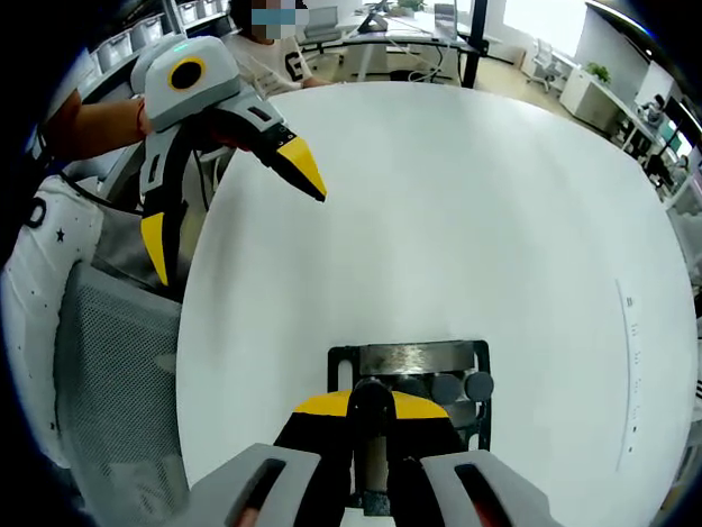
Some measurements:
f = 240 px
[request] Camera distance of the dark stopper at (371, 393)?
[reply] 10.8 centimetres
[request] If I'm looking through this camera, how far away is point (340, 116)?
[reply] 34.2 centimetres
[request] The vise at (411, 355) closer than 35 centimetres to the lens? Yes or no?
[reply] Yes
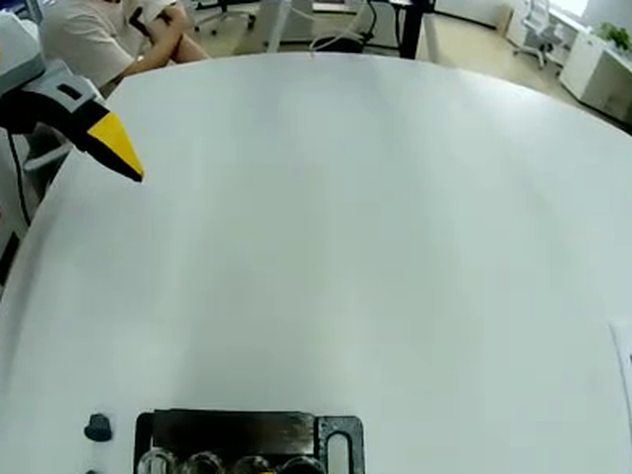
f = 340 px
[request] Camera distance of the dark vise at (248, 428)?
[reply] 13.5 centimetres
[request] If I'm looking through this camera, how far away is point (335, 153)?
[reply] 32.3 centimetres
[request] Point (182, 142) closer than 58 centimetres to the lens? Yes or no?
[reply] Yes
